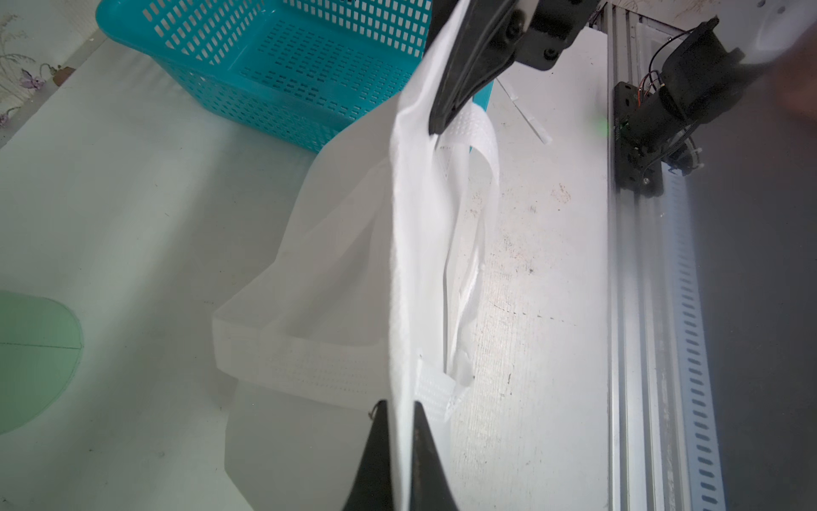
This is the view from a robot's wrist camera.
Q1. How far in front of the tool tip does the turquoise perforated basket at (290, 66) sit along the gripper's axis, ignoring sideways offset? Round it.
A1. 16in.

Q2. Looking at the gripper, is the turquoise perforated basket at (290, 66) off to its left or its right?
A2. Left.

